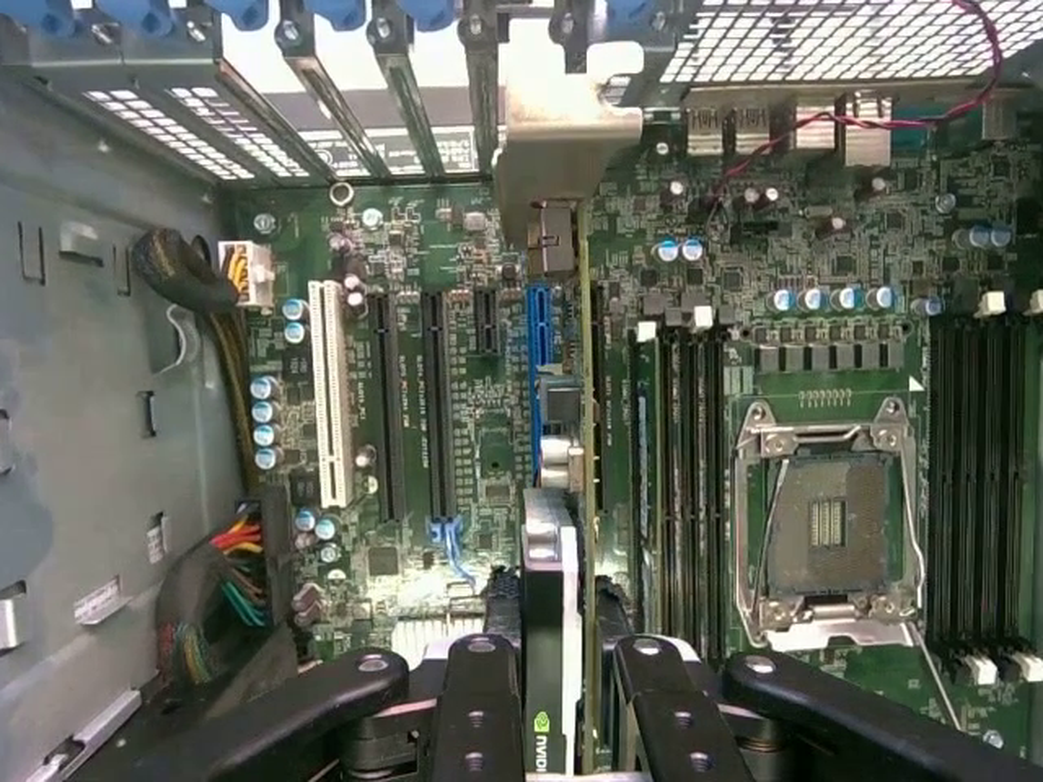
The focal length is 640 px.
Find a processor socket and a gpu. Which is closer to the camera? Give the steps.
Processor socket: pixel (823, 522), depth ≈ 26.4 cm
Gpu: pixel (551, 562), depth ≈ 13.2 cm
Compare the depths: 13.2 < 26.4
Closer: gpu
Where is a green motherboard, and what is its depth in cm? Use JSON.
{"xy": [408, 246], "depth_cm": 25.1}
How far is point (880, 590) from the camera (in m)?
0.264
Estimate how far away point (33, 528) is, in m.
0.147
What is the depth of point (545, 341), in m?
0.247
